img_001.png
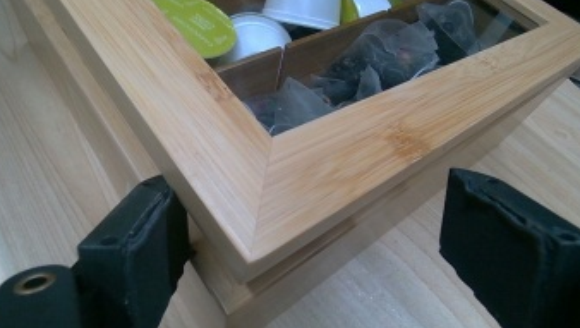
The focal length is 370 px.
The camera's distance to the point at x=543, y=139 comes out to 274 mm.
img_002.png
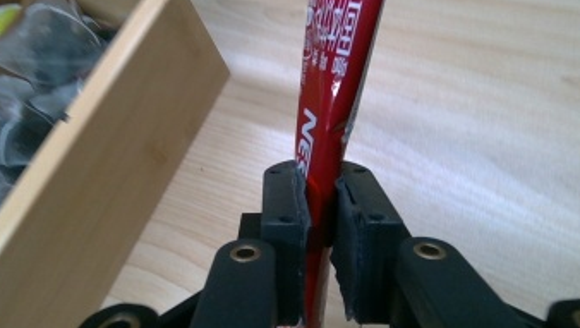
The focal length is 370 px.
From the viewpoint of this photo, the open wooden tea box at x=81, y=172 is 158 mm away.
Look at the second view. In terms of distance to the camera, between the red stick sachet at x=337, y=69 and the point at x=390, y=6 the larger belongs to the point at x=390, y=6.
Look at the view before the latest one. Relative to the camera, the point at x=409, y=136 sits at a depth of 98 mm.
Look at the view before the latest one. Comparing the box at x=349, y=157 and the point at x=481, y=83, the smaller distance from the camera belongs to the box at x=349, y=157.
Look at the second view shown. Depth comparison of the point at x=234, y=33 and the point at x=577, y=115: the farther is the point at x=234, y=33.
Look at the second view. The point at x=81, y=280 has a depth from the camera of 179 mm.
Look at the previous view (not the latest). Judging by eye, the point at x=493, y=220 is 78 mm from the camera.
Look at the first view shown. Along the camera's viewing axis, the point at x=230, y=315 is 86 mm out.
